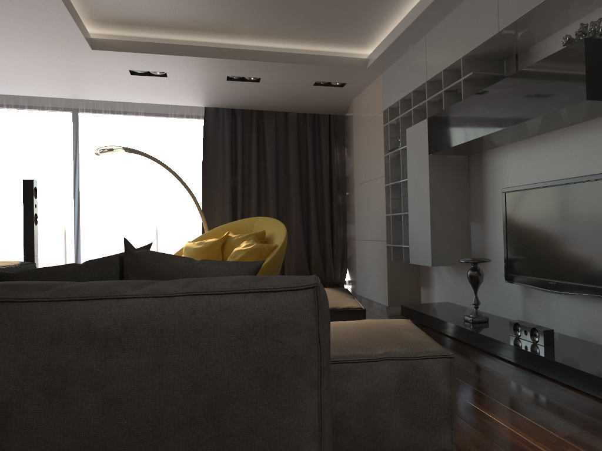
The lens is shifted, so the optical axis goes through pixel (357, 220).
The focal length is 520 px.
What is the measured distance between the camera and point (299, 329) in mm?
1465

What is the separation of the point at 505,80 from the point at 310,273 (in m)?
4.93

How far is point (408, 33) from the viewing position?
14.5 feet

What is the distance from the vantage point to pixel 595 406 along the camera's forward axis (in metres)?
2.35

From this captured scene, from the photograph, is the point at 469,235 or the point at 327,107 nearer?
the point at 469,235

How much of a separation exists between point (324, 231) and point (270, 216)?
84 cm

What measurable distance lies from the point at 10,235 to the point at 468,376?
606cm

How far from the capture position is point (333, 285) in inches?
308

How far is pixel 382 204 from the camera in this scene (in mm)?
5628

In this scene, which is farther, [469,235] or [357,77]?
[357,77]

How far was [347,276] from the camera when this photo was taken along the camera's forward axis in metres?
7.77

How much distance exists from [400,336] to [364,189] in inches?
169

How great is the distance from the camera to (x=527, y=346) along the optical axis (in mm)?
3065

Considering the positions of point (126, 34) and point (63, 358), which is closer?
point (63, 358)

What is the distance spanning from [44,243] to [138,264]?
19.1 ft

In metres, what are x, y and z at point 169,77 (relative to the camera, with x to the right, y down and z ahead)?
(-2.01, -1.52, 5.50)

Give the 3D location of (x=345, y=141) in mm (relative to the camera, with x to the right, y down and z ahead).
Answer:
(-173, -1160, 7574)

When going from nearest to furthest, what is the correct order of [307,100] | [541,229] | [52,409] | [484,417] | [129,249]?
[52,409] < [129,249] < [484,417] < [541,229] < [307,100]

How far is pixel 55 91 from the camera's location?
593 centimetres

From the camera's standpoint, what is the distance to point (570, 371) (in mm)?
2618

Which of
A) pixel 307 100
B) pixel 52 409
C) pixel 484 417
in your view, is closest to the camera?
pixel 52 409

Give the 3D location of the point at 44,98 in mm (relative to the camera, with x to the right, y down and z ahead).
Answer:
(-3961, -1547, 6550)

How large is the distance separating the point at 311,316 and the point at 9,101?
675 centimetres
